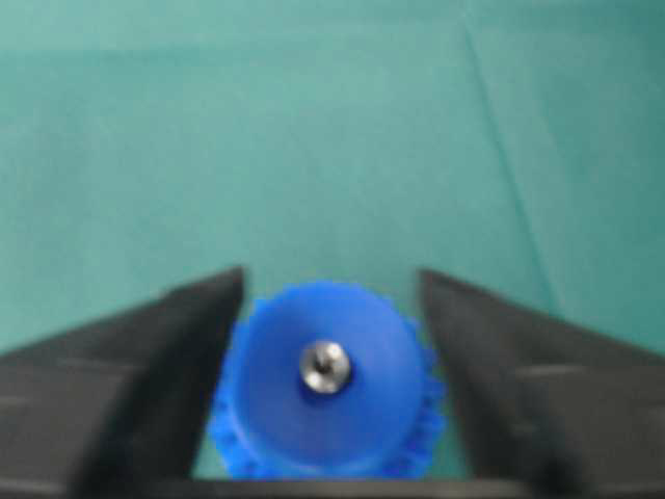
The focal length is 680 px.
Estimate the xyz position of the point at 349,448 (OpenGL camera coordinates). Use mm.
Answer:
(5, -44, -158)

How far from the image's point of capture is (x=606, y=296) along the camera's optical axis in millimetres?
227

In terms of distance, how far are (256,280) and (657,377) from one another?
5.94 inches

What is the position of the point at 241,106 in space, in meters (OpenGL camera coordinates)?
(-0.034, 0.059, -0.262)

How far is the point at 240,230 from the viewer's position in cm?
23.6

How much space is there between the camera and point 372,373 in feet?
0.55

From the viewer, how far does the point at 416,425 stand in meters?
0.17

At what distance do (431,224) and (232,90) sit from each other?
0.314 ft

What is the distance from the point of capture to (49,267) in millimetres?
227

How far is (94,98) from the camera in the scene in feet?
0.86

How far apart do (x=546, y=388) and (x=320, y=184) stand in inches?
6.49

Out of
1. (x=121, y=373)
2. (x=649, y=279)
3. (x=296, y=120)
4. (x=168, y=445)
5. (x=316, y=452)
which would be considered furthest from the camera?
(x=296, y=120)

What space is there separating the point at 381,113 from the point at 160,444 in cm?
17.6

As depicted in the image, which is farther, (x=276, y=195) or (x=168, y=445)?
(x=276, y=195)

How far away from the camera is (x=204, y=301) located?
0.405 feet

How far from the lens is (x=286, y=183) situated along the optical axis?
0.807ft

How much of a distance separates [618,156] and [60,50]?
0.735ft

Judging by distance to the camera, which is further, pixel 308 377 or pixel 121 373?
pixel 308 377

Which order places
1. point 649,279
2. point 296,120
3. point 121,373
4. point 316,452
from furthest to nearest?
point 296,120 → point 649,279 → point 316,452 → point 121,373

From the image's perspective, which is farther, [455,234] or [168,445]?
[455,234]

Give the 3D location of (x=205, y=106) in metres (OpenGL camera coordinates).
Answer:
(-0.048, 0.059, -0.262)

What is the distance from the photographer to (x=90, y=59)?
271mm

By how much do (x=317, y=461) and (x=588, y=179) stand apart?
6.15 inches
